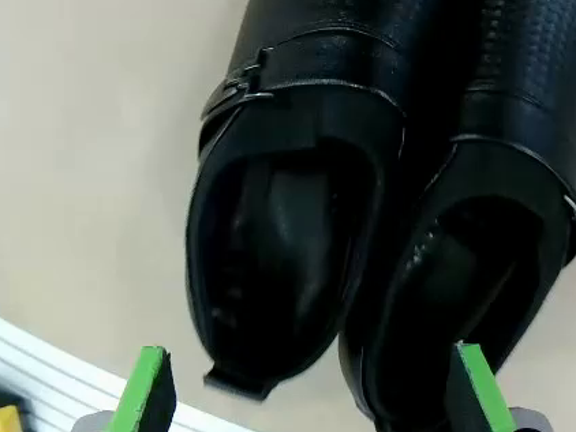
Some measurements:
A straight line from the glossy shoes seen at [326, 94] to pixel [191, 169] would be 4.8in long.
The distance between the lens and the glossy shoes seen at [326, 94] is 6.0in.
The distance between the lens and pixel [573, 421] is 10.1in.
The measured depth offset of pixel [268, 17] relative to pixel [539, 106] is 1.2in.
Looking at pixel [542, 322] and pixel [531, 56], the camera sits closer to pixel [531, 56].
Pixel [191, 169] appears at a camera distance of 10.1in.
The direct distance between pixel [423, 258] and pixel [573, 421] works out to 8.2in.
